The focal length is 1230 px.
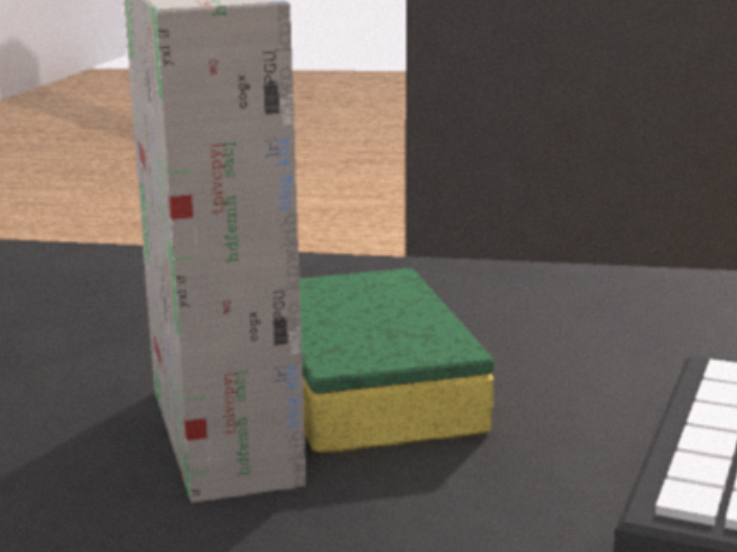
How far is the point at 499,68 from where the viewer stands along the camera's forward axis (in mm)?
1852

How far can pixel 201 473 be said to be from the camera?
38.7 centimetres

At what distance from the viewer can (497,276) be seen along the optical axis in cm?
58.9

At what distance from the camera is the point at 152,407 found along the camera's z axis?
0.456 m

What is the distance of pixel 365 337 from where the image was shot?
1.457ft

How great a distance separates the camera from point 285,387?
386mm

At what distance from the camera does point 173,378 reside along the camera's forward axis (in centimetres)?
39.9

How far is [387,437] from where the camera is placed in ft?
1.391

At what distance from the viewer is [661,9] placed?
1787mm
